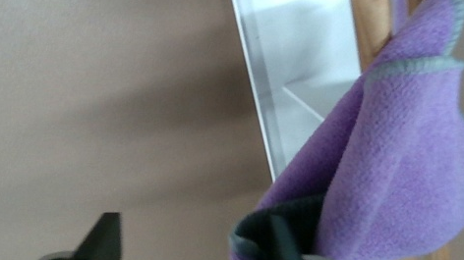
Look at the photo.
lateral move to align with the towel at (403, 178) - 87mm right
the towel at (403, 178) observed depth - 158mm
